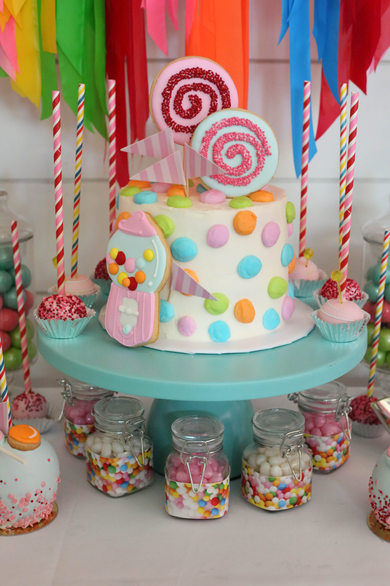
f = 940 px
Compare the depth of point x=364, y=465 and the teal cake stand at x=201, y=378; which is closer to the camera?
The teal cake stand at x=201, y=378 is closest.
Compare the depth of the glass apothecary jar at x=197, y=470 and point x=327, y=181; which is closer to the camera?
The glass apothecary jar at x=197, y=470 is closest.
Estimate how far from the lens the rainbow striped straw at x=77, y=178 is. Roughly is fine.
Close to 91 cm.
